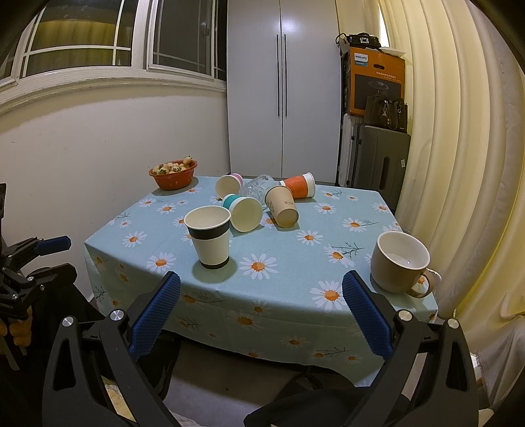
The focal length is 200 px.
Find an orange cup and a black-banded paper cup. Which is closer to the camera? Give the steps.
Orange cup: at (301, 186), depth ~ 53.8 cm
Black-banded paper cup: at (210, 227), depth ~ 28.6 cm
Depths: 28.6 < 53.8
Closer to the camera: black-banded paper cup
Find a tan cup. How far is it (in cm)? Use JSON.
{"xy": [400, 258], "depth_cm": 29.9}
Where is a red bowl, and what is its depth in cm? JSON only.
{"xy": [170, 181], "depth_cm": 62.4}
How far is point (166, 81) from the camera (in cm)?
86.6
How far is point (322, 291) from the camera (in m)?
0.28
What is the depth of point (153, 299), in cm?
7.9
